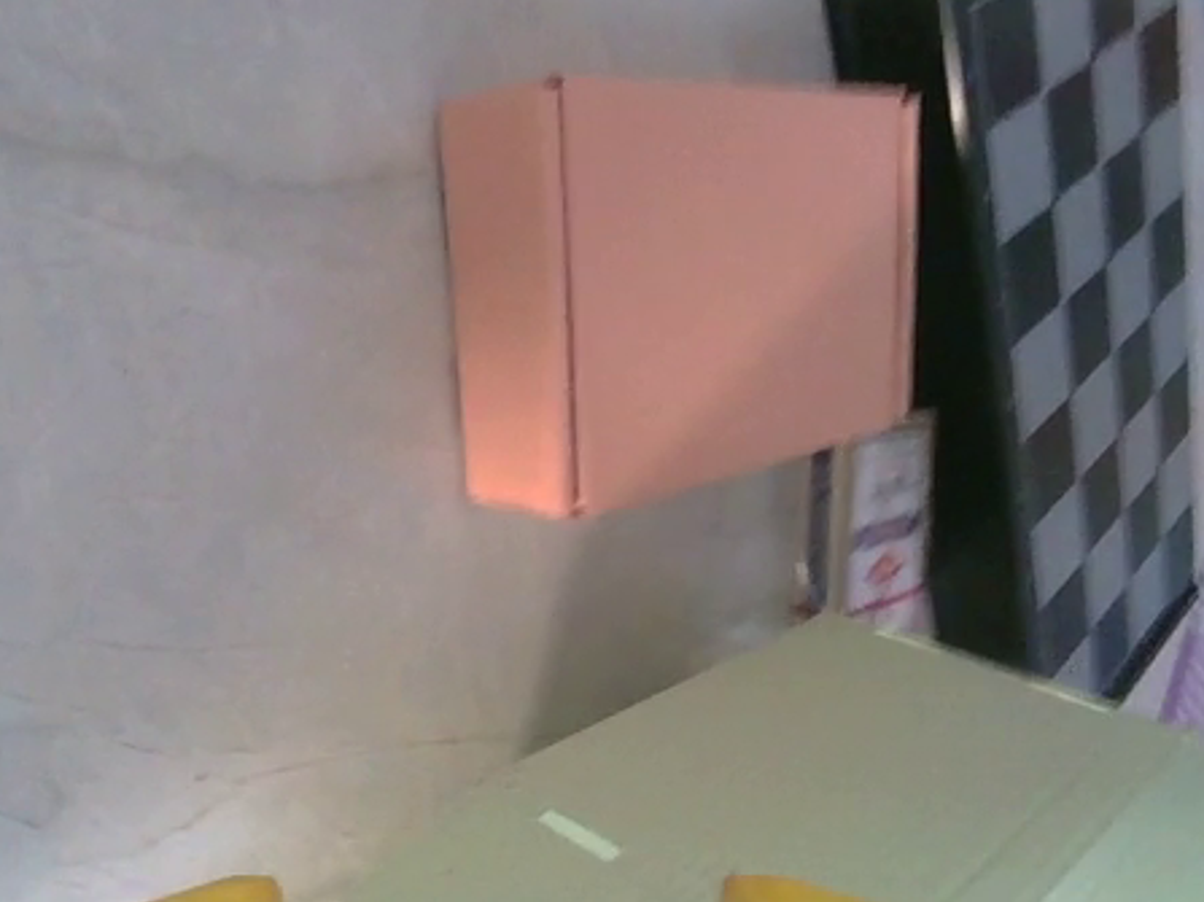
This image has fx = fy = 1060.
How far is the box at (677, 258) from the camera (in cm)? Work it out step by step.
Physical span ≈ 10.1 cm
Edge pixels: (677, 84), (677, 488)
Apparent span = 488 - 84 = 404 px
Distance from the camera = focal length × physical span / apparent span = 1060 × 10.1 / 404 = 26.5 cm
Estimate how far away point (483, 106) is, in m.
0.24
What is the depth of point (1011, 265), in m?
0.38
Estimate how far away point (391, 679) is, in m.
0.28
